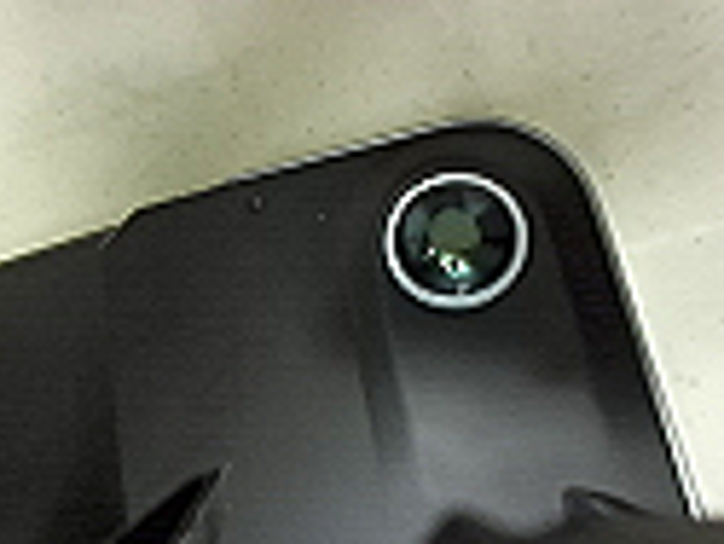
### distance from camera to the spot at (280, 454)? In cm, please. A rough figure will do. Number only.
21

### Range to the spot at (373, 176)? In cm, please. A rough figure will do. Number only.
21

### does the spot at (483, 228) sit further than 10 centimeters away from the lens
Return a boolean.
True

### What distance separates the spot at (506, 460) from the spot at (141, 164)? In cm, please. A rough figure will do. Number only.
51

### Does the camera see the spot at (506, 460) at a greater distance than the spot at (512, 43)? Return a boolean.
False

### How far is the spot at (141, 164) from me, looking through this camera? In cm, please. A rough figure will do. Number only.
56

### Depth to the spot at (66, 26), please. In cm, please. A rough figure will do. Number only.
59

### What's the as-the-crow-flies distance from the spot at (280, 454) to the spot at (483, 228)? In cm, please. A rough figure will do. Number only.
12

